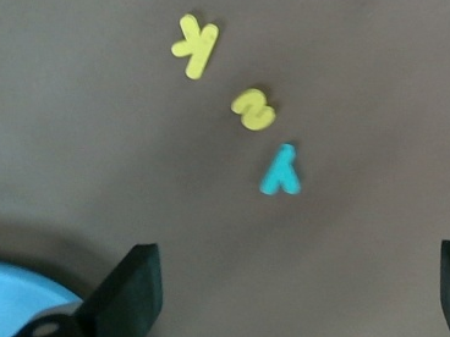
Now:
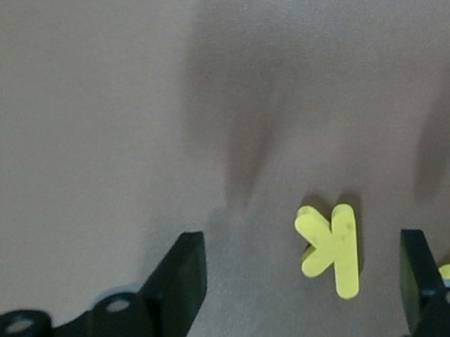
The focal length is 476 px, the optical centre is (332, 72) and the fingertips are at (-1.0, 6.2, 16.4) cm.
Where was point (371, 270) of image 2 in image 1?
[212, 71]
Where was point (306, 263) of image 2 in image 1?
[176, 46]
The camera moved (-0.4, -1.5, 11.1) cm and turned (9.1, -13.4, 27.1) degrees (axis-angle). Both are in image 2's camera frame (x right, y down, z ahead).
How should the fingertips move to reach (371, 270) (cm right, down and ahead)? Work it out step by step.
In image 1: (212, 71)
Lens distortion: small
Corrected for the turn = (212, 71) rotated by (-9.1, 13.4, -27.1) degrees = (351, 173)
Shift in y = 173 - 270 = -97 px
Pixels from centre = 173 - 72 = 101 px
Depth = (focal length * move down - pixels from centre * move ahead) / shift = (476 * (-1.5) - 101 * 11.1) / (-97) = (-714 - 1121.1) / (-97) = -1835.1 / (-97) = 18.9 cm
Right of the camera = (x - centre x) * depth / focal length = (371 - 332) * 18.9 / 476 = 1.5 cm
Down from the camera = (y - centre y) * depth / focal length = (270 - 72) * 18.9 / 476 = 7.9 cm
From the fingertips = (right, down, depth) - fingertips = (1.5, 7.9, 18.9) - (-1.0, 6.2, 16.4) = (2.5, 1.7, 2.5) cm
Between the fingers? no
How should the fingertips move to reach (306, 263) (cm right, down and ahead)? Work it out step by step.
In image 1: (176, 46)
Lens distortion: small
Corrected for the turn = (176, 46) rotated by (-9.1, 13.4, -27.1) degrees = (310, 165)
Shift in y = 165 - 263 = -98 px
Pixels from centre = 165 - 72 = 93 px
Depth = (focal length * move down - pixels from centre * move ahead) / shift = (476 * (-1.5) - 93 * 11.1) / (-98) = (-714 - 1032.3) / (-98) = -1746.3 / (-98) = 17.8 cm
Right of the camera = (x - centre x) * depth / focal length = (306 - 332) * 17.8 / 476 = -1.0 cm
Down from the camera = (y - centre y) * depth / focal length = (263 - 72) * 17.8 / 476 = 7.1 cm
From the fingertips = (right, down, depth) - fingertips = (-1.0, 7.1, 17.8) - (-1.0, 6.2, 16.4) = (0.0, 0.9, 1.4) cm
Between the fingers? maybe
